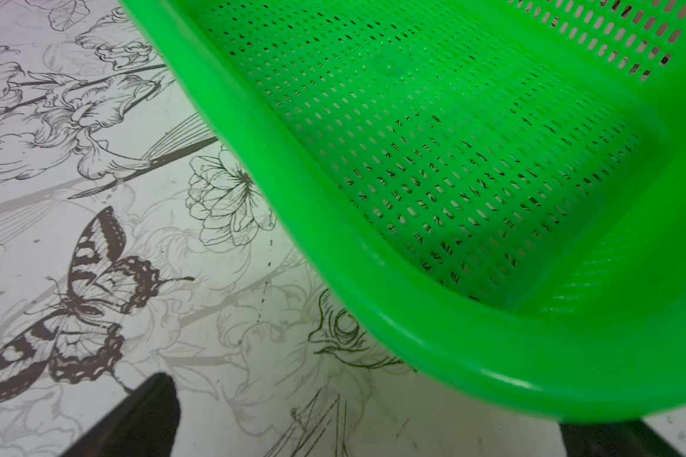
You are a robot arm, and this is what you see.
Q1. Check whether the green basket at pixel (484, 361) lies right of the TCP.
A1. Yes.

